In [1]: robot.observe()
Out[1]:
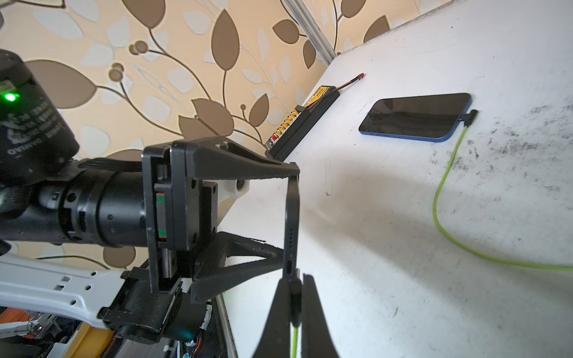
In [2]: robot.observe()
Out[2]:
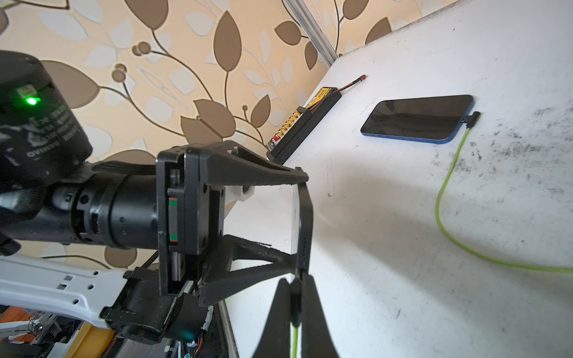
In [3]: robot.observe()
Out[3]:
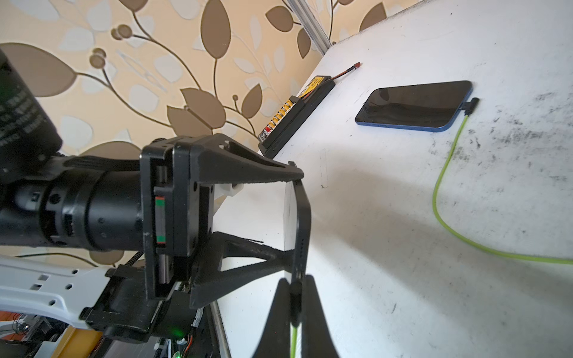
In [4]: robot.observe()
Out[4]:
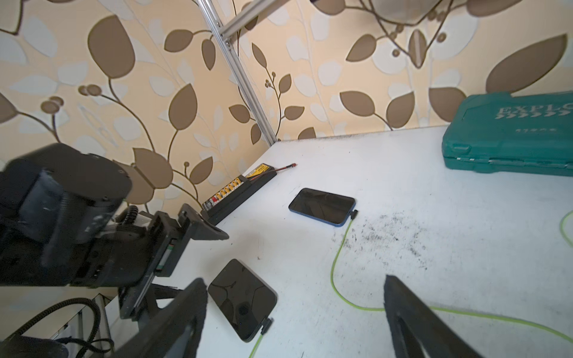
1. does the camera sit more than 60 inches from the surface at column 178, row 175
No.
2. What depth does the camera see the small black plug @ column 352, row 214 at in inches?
15.3
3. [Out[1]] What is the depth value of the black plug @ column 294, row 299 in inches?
3.3
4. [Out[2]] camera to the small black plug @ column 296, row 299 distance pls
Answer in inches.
3.4
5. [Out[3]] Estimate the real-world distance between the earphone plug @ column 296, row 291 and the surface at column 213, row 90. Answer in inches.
24.9
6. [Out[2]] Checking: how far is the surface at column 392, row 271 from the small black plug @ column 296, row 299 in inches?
6.6
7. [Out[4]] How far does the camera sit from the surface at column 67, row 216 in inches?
6.5
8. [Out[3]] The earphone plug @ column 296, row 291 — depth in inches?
3.4
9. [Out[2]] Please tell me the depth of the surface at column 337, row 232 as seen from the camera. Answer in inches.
11.3
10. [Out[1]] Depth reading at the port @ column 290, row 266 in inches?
4.5
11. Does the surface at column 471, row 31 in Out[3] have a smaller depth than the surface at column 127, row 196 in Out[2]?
No.
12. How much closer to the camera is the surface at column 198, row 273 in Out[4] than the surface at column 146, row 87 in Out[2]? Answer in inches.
3.1
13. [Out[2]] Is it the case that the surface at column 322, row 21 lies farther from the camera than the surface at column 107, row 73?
Yes.
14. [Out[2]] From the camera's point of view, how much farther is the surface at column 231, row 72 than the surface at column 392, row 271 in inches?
16.2
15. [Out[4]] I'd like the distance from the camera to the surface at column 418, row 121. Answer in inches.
21.2
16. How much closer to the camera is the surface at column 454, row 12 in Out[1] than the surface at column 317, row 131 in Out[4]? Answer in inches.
14.6
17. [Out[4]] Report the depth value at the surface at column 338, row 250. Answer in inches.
13.5
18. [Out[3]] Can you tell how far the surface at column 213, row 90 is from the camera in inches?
23.7
